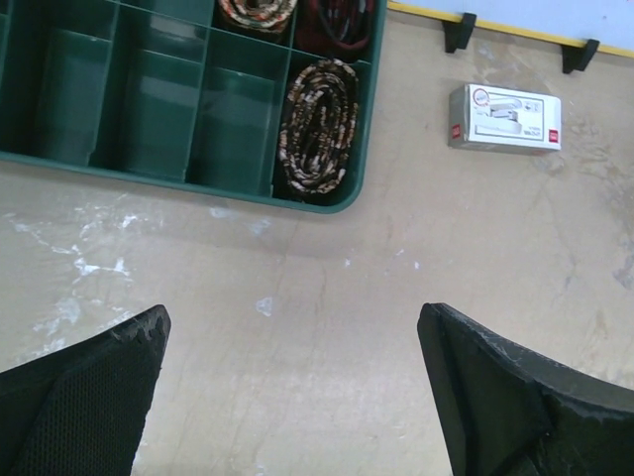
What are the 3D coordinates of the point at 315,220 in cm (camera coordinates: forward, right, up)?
(38.7, -0.1, 1.6)

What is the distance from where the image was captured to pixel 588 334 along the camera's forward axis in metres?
0.467

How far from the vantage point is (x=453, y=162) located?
42.5cm

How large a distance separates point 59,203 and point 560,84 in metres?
0.506

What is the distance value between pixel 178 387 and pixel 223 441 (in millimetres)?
62

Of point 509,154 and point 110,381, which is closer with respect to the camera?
point 110,381

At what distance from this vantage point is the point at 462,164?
0.427 meters

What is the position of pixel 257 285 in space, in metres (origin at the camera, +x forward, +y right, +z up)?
(0.372, -0.052, -0.041)

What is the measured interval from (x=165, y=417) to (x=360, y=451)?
17.9cm

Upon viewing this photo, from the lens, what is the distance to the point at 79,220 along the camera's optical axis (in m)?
0.337

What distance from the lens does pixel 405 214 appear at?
410mm

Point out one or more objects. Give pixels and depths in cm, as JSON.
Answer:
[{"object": "small white box", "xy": [504, 117], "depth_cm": 40.1}, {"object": "green tray", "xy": [146, 110], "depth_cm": 34.8}]

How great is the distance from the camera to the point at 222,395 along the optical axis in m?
0.363

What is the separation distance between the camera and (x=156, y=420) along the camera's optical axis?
349 mm

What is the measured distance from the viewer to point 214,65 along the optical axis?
35.8cm

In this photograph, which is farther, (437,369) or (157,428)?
(157,428)

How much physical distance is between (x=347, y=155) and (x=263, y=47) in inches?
3.94

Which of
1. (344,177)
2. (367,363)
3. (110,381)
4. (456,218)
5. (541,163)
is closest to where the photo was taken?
(110,381)
